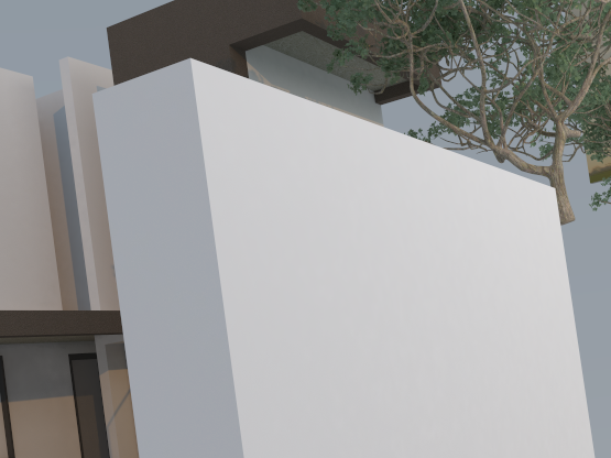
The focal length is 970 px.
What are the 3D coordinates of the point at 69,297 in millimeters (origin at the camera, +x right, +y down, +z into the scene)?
(-3339, 988, 14027)

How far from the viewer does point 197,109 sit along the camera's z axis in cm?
360

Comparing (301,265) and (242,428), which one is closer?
(242,428)

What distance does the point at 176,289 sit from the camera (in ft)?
11.8

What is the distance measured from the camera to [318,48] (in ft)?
40.5

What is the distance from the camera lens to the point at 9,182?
42.4ft

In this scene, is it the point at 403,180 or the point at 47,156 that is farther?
the point at 47,156

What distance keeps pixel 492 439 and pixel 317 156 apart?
2.06 meters

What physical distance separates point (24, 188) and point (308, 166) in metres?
9.66

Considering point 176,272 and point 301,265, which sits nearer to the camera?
point 176,272

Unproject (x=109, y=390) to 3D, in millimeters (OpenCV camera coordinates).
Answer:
(-2502, 2059, 12437)

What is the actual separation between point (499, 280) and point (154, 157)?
2818 mm

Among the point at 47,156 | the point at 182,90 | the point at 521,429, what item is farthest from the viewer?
the point at 47,156

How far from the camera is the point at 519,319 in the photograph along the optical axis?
6.01 metres

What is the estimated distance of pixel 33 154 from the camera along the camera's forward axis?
13.4 m

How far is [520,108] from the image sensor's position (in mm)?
10382

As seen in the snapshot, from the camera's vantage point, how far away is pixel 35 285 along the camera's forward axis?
507 inches

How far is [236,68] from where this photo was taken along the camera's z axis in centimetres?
1139

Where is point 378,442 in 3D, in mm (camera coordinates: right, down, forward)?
(319, 938, 4213)

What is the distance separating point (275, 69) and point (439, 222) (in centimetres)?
720

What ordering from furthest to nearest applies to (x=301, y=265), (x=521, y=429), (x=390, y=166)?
(x=521, y=429), (x=390, y=166), (x=301, y=265)

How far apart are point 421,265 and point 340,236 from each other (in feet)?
2.60

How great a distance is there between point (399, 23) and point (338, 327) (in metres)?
5.27
